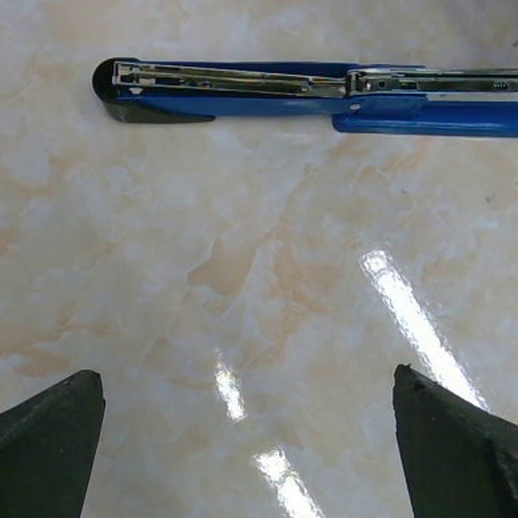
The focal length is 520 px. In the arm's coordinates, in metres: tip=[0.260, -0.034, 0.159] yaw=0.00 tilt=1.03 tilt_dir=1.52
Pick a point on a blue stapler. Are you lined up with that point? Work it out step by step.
Blue stapler: at (397, 100)
Going straight down, the gripper lands at: (229, 390)
Error right in the picture ~ 0.094 m
Error up in the picture ~ 0.161 m
Picture right, in the arm's axes = (cos(yaw), sin(yaw)) = (cos(0.00), sin(0.00)) = (1.000, 0.000)
Picture up, in the arm's axes = (-sin(yaw), cos(yaw)) = (0.000, 1.000)
Move = error right * picture right + error up * picture up = 0.094 * (1.000, 0.000) + 0.161 * (0.000, 1.000) = (0.094, 0.161) m
New position = tip + move = (0.260, -0.034) + (0.094, 0.161) = (0.354, 0.127) m
Length of the move = sqrt(0.094**2 + 0.161**2) = 0.186 m
Lined up (within 0.02 m)? 0.186 >= 0.02, so no
